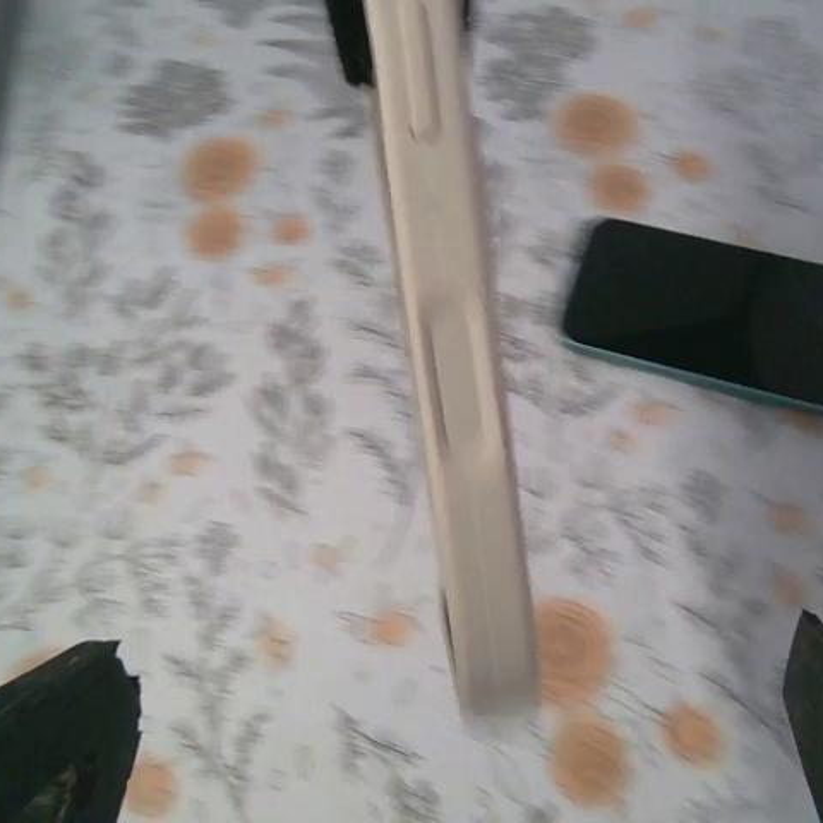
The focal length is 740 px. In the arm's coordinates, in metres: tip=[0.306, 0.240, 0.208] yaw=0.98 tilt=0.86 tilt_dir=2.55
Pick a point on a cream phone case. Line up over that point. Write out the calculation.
Cream phone case: at (477, 609)
Spot straight below the gripper: (478, 684)
Error right in the image ≈ 0.000 m
Error up in the image ≈ 0.009 m
Image right, in the arm's axes = (cos(yaw), sin(yaw)) = (cos(0.98), sin(0.98)) = (0.557, 0.830)
Image up, in the arm's axes = (-sin(yaw), cos(yaw)) = (-0.830, 0.557)
Move = error right × image right + error up × image up = 0.000 × (0.557, 0.830) + 0.009 × (-0.830, 0.557) = (-0.007, 0.005) m
Goal = tip + move = (0.306, 0.240) + (-0.007, 0.005) = (0.299, 0.245) m
Length of the move = √((-0.007)² + 0.005²) = 0.009 m
Lined up already (within 0.02 m)? 0.009 < 0.02, so yes
